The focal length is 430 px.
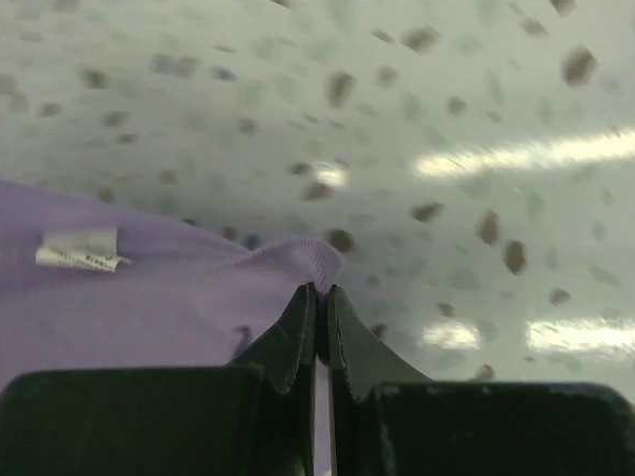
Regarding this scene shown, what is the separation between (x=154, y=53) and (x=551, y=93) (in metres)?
0.300

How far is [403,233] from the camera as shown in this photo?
0.293 m

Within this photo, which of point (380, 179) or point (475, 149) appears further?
point (380, 179)

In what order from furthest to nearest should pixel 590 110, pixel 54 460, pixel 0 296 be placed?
pixel 0 296 > pixel 590 110 > pixel 54 460

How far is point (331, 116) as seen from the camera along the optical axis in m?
0.304

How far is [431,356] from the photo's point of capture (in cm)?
29.2

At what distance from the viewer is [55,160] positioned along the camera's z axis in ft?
1.331

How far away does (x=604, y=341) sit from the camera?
0.253 metres

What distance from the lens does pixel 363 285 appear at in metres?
0.306

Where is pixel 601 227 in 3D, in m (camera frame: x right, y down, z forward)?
(0.170, -0.006, 0.249)

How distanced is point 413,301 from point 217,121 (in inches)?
8.01

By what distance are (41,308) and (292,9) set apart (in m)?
0.266

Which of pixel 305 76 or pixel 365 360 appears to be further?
pixel 305 76

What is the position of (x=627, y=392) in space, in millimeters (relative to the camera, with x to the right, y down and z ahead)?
(189, 94, 251)

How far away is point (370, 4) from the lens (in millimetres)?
287

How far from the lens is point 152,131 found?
362 mm

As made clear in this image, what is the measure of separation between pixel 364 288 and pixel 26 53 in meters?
0.388

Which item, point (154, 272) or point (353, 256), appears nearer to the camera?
point (154, 272)

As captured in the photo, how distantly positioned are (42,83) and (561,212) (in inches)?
17.79

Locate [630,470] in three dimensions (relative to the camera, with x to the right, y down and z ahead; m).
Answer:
(0.022, 0.016, 0.028)

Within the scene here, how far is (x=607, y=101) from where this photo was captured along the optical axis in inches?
9.56

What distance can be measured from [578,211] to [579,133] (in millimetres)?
46

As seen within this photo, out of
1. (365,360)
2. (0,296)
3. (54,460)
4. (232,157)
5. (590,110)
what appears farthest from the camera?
(232,157)
